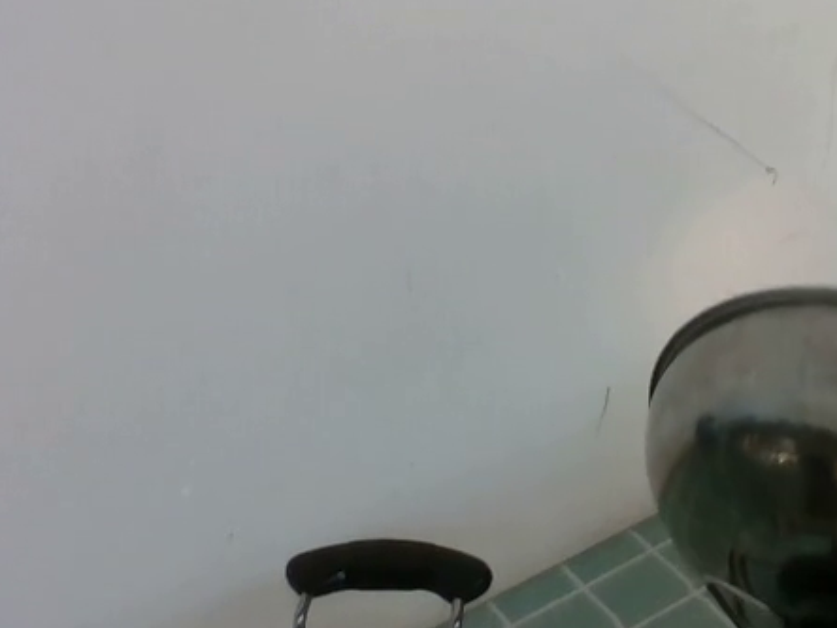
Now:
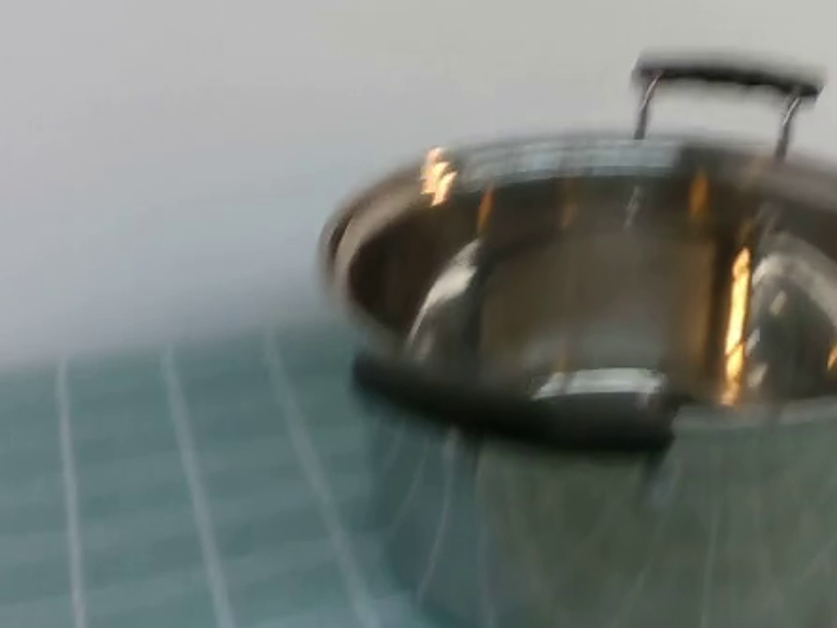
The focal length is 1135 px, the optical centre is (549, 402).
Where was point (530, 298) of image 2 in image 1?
out of view
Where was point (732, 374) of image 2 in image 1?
out of view
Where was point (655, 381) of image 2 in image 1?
out of view
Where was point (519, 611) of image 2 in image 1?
out of view
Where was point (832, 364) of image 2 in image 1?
out of view
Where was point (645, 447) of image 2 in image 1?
out of view
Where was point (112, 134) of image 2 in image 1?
out of view
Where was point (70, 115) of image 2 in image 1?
out of view
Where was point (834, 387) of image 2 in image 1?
out of view
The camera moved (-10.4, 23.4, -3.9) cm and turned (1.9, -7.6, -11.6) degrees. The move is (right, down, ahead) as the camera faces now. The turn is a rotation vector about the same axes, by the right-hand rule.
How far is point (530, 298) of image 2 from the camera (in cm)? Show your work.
Match in image 1: out of view, so can't triangulate
Depth by eye ≈ 54.1 cm
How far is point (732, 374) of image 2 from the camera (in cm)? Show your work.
Match in image 1: out of view, so can't triangulate
Depth by eye ≈ 54.5 cm
